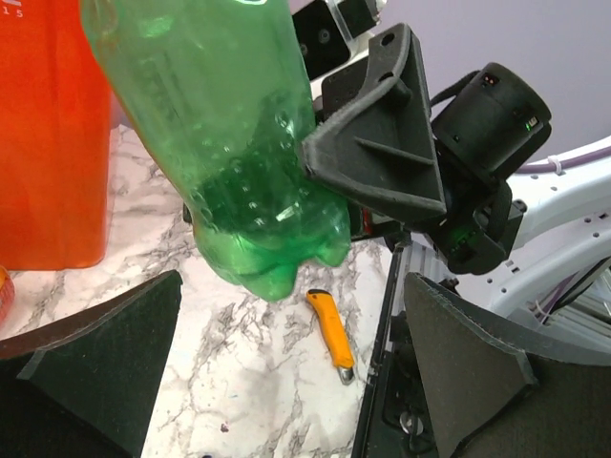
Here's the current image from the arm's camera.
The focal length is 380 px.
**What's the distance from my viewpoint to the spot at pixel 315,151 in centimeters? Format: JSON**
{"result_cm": 12}

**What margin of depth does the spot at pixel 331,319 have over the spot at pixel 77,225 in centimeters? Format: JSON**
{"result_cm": 9}

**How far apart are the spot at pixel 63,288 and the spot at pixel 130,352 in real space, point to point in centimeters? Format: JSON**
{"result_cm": 43}

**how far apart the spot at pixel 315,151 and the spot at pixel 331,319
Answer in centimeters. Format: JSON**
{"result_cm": 44}

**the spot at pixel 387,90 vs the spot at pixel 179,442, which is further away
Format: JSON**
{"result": "spot at pixel 179,442"}

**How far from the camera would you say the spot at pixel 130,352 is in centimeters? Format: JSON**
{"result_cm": 11}

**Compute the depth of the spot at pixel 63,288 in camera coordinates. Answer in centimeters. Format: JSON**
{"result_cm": 46}

